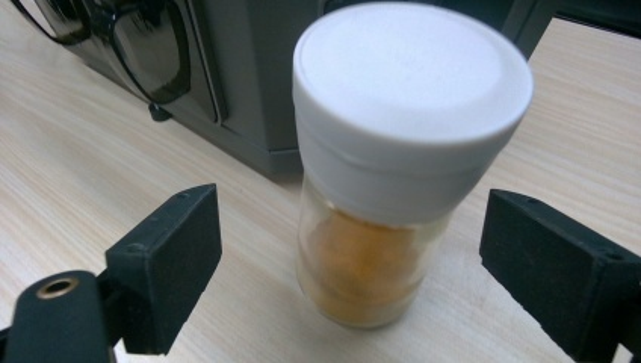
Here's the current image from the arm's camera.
Along the camera's viewing axis, pixel 452,289 is 17.6 centimeters out.
Along the camera's viewing axis, pixel 271,269 is 18.2 centimeters out.
Along the camera's viewing axis, pixel 540,133 is 24.5 centimeters out.
Along the camera's viewing axis, pixel 616,100 is 26.9 centimeters out.
Along the camera's viewing axis, pixel 303,328 is 16.4 centimeters out.
Along the camera's viewing axis, pixel 221,276 is 18.0 centimeters out.
